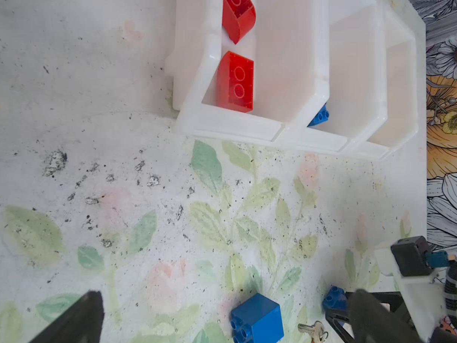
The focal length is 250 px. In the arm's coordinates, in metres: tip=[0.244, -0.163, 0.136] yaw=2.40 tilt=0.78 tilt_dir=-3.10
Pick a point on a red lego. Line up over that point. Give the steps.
Red lego: pixel (240, 14)
Where the gripper would land: (135, 239)
Gap right in the picture ≈ 0.093 m
Gap up in the picture ≈ 0.196 m
Picture right, in the arm's axes = (cos(yaw), sin(yaw)) = (cos(2.40), sin(2.40)) = (-0.737, 0.675)
Picture up, in the arm's axes = (-sin(yaw), cos(yaw)) = (-0.675, -0.737)
Move = gap right × picture right + gap up × picture up = 0.093 × (-0.737, 0.675) + 0.196 × (-0.675, -0.737) = (-0.201, -0.082) m
New position = tip + move = (0.244, -0.163) + (-0.201, -0.082) = (0.043, -0.245) m
Length of the move = √((-0.201)² + (-0.082)²) = 0.217 m
Lined up before the move (within 0.02 m)? 0.217 ≥ 0.02, so no
